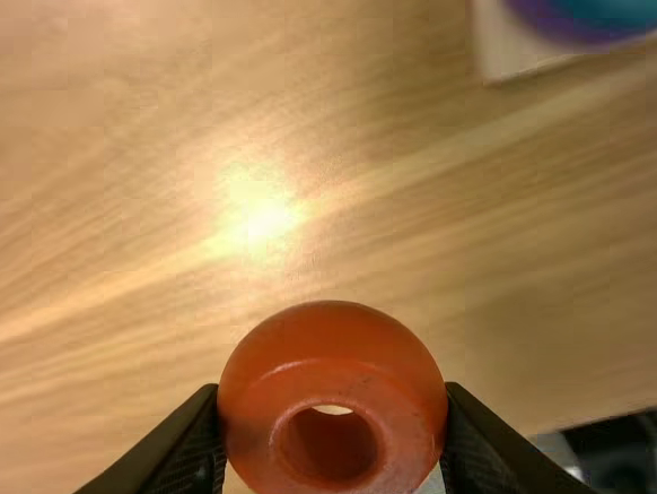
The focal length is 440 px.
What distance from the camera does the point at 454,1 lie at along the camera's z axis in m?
0.18

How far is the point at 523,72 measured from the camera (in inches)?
7.38

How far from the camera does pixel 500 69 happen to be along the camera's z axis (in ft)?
0.56

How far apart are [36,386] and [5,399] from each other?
28 millimetres

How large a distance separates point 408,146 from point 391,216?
0.03 metres

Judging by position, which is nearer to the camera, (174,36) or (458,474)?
(458,474)

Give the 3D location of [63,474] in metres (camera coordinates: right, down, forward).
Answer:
(-0.184, 0.158, 0.301)

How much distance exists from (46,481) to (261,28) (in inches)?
13.00

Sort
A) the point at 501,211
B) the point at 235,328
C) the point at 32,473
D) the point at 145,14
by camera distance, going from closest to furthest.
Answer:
1. the point at 145,14
2. the point at 501,211
3. the point at 235,328
4. the point at 32,473

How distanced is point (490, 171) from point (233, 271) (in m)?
0.14

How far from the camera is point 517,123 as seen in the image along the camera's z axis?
19.6cm

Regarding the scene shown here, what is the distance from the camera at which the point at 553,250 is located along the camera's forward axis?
0.717 ft

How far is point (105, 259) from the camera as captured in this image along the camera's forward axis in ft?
0.76

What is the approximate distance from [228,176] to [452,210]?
4.27 inches

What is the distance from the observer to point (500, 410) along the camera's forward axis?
260 millimetres

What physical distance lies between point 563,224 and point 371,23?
0.13 m

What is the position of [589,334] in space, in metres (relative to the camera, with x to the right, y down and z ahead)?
(0.140, 0.047, 0.236)

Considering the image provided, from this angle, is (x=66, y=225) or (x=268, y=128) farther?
(x=66, y=225)

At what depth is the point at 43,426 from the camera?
0.28 meters

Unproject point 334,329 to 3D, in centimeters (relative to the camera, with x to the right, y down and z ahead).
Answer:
(0.1, 1.4, 7.6)

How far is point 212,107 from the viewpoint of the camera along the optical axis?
199 millimetres

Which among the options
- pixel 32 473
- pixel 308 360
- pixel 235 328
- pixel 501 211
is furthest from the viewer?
pixel 32 473

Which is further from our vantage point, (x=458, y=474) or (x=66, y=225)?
(x=66, y=225)
